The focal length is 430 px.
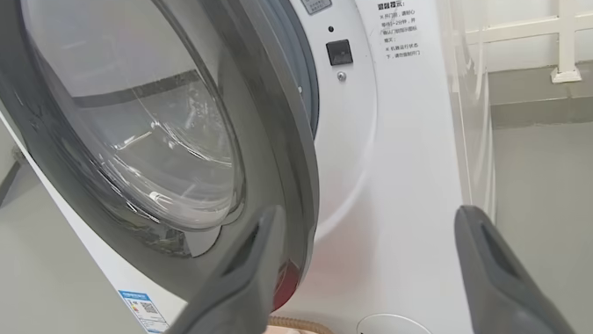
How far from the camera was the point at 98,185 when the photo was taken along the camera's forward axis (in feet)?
1.788

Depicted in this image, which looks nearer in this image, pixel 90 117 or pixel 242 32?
pixel 242 32

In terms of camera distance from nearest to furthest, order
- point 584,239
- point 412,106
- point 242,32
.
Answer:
point 242,32, point 412,106, point 584,239

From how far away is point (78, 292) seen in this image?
0.991m

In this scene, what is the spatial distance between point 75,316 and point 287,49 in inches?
31.09

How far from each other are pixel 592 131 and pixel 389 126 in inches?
30.64

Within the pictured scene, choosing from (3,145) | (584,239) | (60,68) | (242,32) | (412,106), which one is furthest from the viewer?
(3,145)

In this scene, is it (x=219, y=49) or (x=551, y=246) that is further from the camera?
(x=551, y=246)

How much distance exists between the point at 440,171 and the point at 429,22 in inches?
5.25

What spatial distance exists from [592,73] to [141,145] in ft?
3.360

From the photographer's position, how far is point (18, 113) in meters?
0.524

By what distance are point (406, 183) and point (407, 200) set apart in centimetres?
2.0

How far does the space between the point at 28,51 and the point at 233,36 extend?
368 mm

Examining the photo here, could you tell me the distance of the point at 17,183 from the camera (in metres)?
1.704

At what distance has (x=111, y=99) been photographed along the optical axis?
1.700ft

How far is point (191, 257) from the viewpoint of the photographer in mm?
492

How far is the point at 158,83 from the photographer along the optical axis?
47.9 centimetres

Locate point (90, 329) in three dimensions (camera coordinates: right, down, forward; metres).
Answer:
(-0.383, 0.303, 0.871)

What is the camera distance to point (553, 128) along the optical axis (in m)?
0.945

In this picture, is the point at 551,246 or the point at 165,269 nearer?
the point at 165,269

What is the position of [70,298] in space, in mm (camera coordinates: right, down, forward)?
(-472, 275, 979)

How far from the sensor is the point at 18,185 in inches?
67.06

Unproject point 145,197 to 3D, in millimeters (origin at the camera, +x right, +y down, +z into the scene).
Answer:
(-173, 34, 525)
